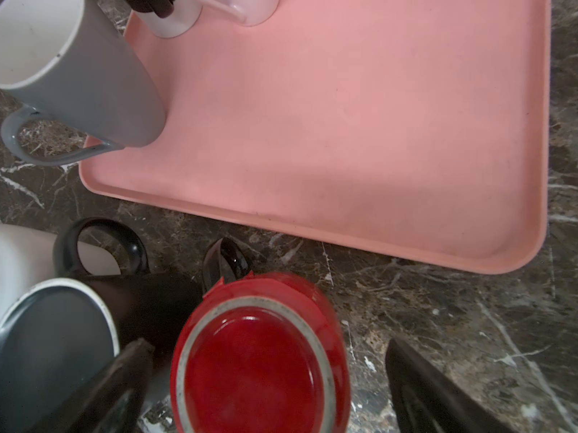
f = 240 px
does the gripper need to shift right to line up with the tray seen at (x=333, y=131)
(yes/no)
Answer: yes
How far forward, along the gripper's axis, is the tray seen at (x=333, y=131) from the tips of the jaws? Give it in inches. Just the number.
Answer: 5.9
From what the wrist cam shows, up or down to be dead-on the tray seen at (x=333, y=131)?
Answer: up
